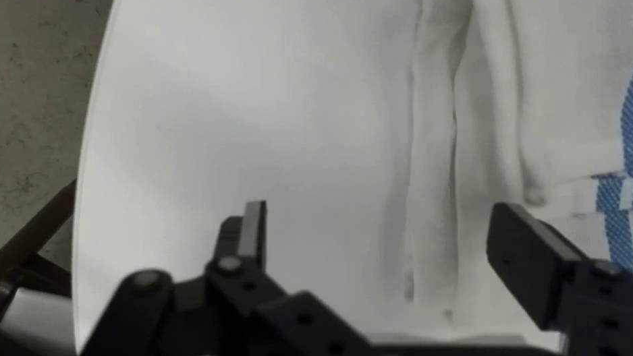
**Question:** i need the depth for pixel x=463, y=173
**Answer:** 8.1 inches

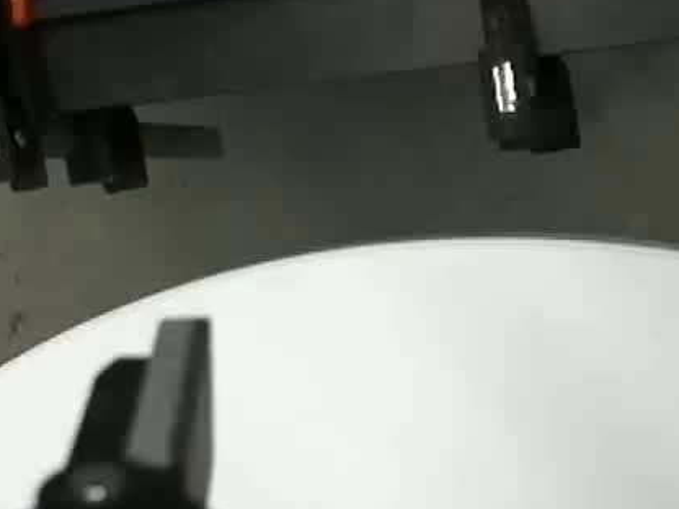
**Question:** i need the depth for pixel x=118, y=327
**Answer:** 20.8 inches

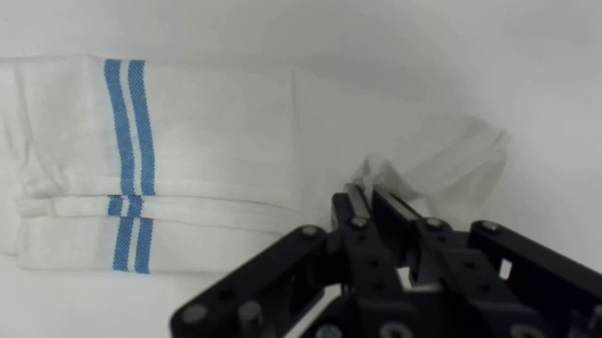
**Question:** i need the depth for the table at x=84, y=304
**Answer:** 11.0 inches

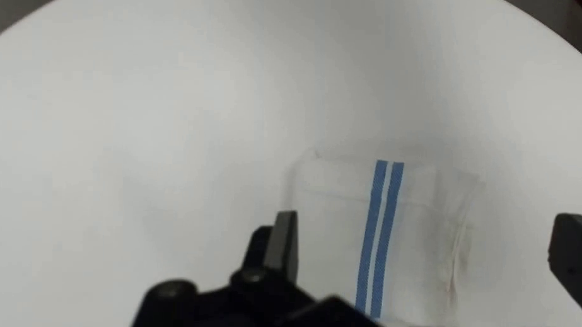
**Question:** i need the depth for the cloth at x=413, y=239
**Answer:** 17.7 inches

